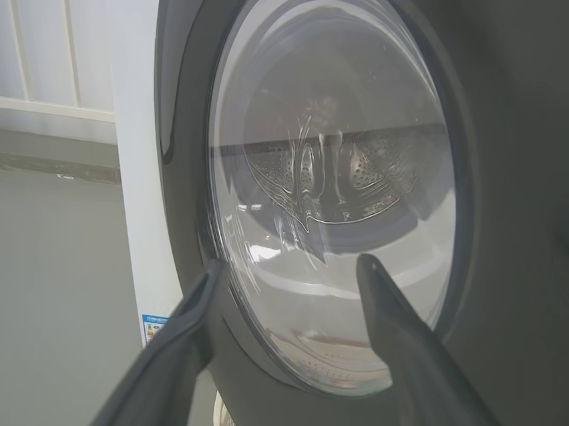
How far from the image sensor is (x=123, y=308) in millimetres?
747

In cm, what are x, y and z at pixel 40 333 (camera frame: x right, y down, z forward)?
(-48.1, 23.8, 66.5)

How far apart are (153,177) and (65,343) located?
1.452 ft

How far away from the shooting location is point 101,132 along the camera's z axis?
128.5cm

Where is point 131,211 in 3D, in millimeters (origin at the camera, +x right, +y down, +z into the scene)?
(-211, -3, 468)

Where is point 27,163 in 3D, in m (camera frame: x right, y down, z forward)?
(-0.961, -0.185, 1.250)

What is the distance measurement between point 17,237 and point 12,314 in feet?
1.080

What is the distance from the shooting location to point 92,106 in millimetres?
1181

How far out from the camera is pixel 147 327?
1.869 feet

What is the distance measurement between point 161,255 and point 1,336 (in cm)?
43.1

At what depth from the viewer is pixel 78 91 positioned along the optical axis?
115.4cm

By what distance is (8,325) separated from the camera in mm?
673

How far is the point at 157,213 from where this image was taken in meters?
0.467

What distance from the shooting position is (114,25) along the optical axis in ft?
1.152

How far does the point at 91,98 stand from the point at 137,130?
0.943 metres

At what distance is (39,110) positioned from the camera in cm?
119.2

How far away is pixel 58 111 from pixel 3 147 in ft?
1.018

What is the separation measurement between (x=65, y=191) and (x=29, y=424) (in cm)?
85.6
